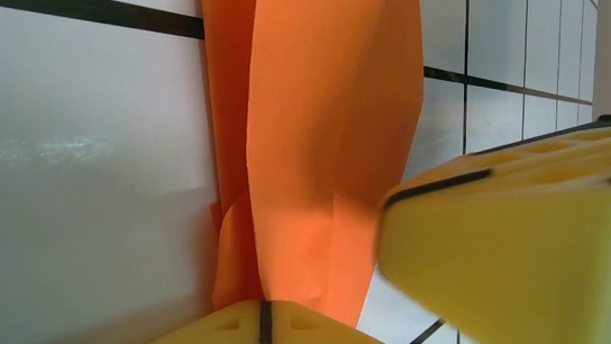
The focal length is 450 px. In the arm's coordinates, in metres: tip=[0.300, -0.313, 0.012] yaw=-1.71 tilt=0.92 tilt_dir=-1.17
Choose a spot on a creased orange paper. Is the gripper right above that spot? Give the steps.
Creased orange paper: at (298, 195)
Spot straight below the gripper: (244, 315)
Offset right in the image ≈ 0.013 m
Offset up in the image ≈ 0.026 m
Image right, in the arm's axes = (cos(yaw), sin(yaw)) = (cos(-1.71), sin(-1.71)) = (-0.139, -0.990)
Image up, in the arm's axes = (-sin(yaw), cos(yaw)) = (0.990, -0.139)
Move = offset right × image right + offset up × image up = 0.013 × (-0.139, -0.990) + 0.026 × (0.990, -0.139) = (0.024, -0.016) m
New position = tip + move = (0.300, -0.313) + (0.024, -0.016) = (0.324, -0.329) m
Length of the move = √(0.024² + (-0.016)²) = 0.029 m
Lined up (within 0.02 m)? 0.029 ≥ 0.02, so no
